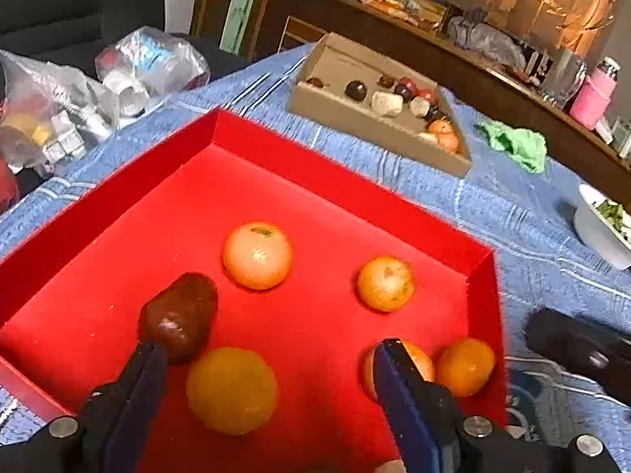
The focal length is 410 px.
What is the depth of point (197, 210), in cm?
24.7
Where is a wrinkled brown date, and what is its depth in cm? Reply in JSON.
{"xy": [179, 318], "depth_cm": 15.6}
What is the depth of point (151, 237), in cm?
21.8
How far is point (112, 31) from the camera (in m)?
0.960
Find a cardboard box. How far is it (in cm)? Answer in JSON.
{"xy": [336, 59], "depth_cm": 60.6}
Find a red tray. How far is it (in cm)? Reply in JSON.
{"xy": [50, 320], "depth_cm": 16.0}
